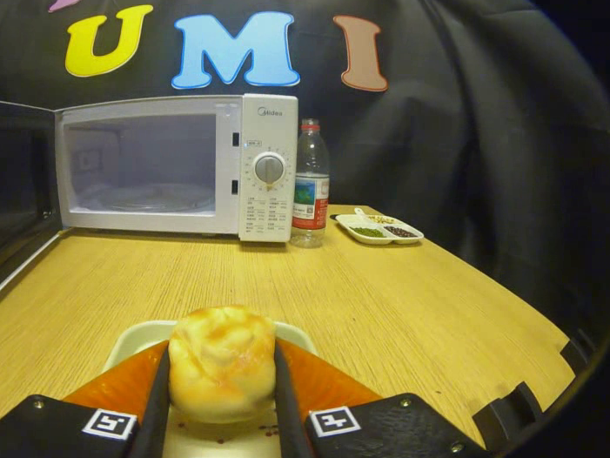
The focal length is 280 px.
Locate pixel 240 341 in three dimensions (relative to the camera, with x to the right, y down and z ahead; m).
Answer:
(-0.026, 0.058, 0.117)

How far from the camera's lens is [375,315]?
0.286m

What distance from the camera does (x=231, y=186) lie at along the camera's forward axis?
16.01 inches

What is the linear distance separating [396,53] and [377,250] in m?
0.688

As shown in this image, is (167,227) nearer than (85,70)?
Yes

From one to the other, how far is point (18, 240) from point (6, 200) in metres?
0.068

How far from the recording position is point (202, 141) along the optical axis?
1.246ft

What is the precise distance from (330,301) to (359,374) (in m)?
0.117

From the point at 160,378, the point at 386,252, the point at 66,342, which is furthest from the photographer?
the point at 386,252

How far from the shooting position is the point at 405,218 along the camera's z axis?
2.657ft

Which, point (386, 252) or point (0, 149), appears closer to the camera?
point (0, 149)

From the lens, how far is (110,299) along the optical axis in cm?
23.5

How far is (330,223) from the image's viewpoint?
1.927 feet

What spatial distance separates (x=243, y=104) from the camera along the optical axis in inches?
13.42

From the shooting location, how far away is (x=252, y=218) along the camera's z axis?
0.405 metres

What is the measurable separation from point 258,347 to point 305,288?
0.688ft

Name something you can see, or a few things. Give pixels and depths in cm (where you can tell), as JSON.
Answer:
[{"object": "clear water bottle", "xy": [311, 184]}, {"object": "glass turntable", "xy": [146, 199]}, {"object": "golden bread bun", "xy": [222, 361], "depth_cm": 10.6}, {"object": "wooden table", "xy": [355, 298], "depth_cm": 31.6}, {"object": "pale plate", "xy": [216, 454]}, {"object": "small white divided dish", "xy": [378, 231], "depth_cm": 54.6}]

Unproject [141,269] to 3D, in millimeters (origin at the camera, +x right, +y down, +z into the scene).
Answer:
(-201, 60, 310)
